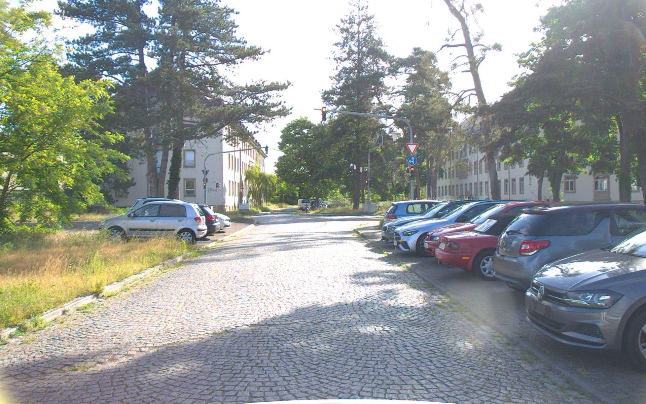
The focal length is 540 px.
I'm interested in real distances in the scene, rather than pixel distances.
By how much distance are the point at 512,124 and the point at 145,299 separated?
1610 cm

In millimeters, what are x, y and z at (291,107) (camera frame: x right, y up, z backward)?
(-2652, 6266, -39131)

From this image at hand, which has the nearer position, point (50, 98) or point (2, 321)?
point (2, 321)

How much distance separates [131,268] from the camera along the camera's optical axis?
37.6 feet

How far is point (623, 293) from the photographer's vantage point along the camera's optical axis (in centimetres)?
498

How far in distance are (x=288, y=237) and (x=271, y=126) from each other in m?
20.2

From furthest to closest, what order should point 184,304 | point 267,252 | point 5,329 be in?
point 267,252, point 184,304, point 5,329

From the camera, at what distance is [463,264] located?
10.7m

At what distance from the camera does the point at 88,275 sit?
10210mm

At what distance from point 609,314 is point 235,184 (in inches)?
3019

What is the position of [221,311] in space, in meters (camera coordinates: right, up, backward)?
(-1.48, -1.50, -7.57)

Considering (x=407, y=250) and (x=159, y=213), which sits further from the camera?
(x=159, y=213)

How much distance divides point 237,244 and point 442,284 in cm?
1126

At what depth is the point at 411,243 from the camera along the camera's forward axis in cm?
1507

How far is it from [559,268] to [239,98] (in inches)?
1422

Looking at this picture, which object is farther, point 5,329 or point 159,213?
point 159,213

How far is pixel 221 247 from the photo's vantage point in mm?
18840

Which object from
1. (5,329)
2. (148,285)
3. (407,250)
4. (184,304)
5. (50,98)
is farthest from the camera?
(50,98)

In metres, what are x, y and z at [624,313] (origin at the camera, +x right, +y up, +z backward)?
(2.71, -1.00, -4.97)

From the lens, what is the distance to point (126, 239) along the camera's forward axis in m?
17.6

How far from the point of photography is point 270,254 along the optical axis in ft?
51.2

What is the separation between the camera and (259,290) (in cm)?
927

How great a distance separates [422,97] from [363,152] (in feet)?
29.7
